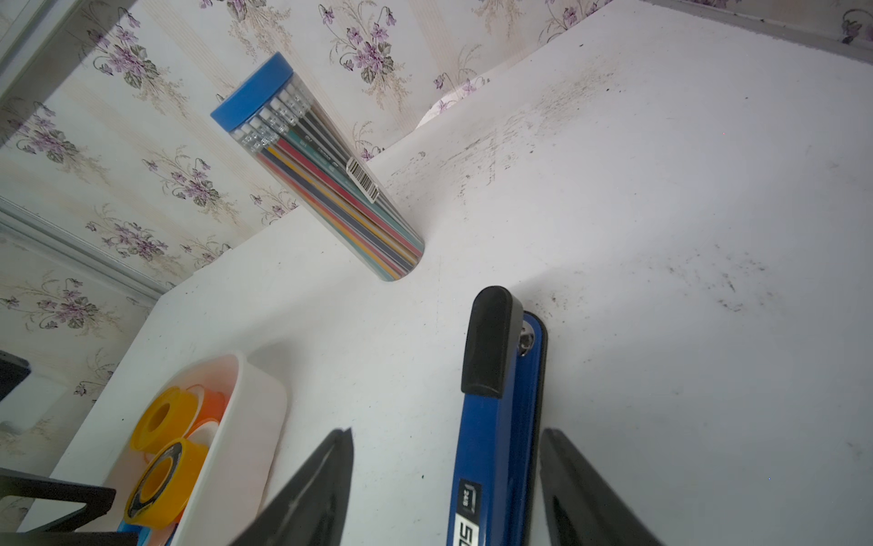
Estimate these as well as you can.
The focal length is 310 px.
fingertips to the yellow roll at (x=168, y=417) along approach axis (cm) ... 13.5
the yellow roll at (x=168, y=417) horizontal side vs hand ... left
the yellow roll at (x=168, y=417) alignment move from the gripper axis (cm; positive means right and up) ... -25.6, -15.5
